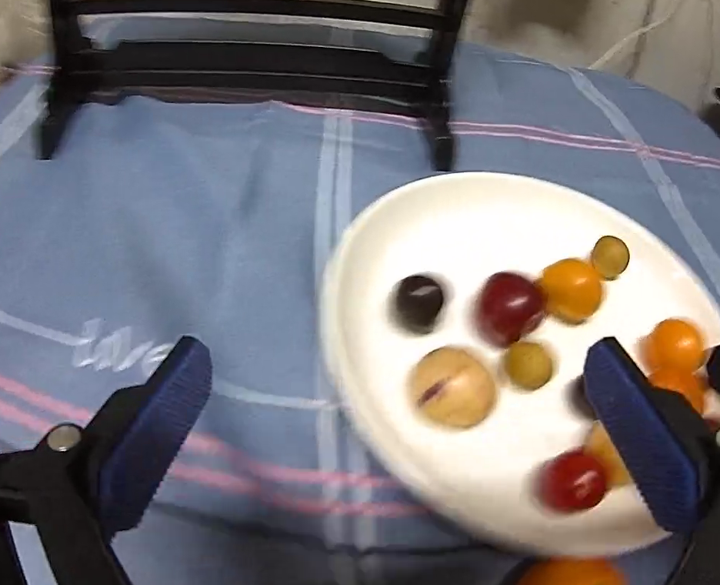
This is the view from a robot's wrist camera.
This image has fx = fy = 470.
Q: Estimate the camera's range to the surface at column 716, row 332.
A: 9.6 in.
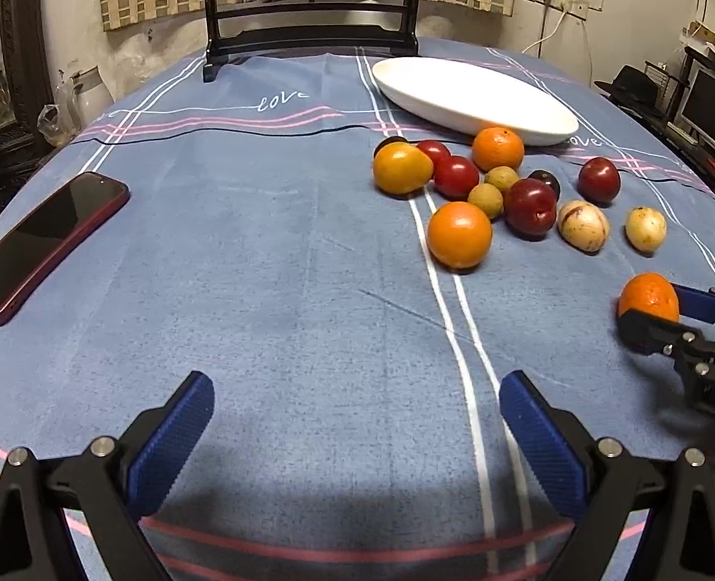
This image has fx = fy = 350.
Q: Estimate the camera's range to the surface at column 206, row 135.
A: 11.5 in.
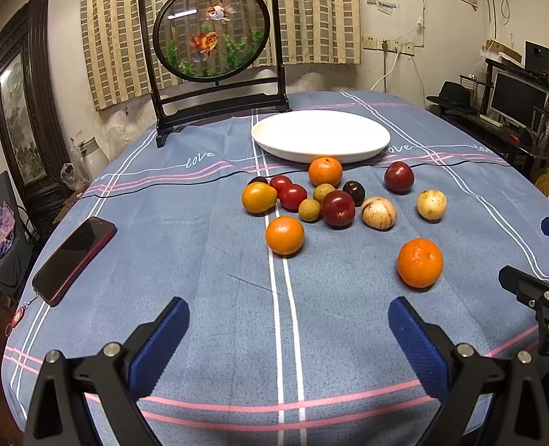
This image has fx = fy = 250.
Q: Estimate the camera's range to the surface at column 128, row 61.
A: 34.5 in.
